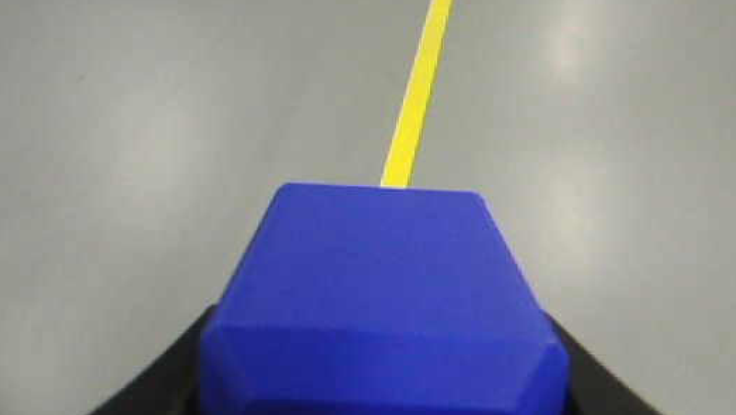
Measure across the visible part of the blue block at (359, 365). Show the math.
Actual span ≈ 4.9 cm
Edges: (200, 365), (566, 365)
Apparent span = 566 − 200 = 366 px
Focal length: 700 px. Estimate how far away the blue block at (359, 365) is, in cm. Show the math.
Distance = focal length × actual span / apparent span = 700 × 4.9 / 366 = 9.4 cm
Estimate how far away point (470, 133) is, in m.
1.605
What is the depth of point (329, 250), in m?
0.124
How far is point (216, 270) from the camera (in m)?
1.300
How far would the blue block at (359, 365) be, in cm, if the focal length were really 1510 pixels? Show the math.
Distance = focal length × actual span / apparent span = 1510 × 4.9 / 366 = 20.2 cm
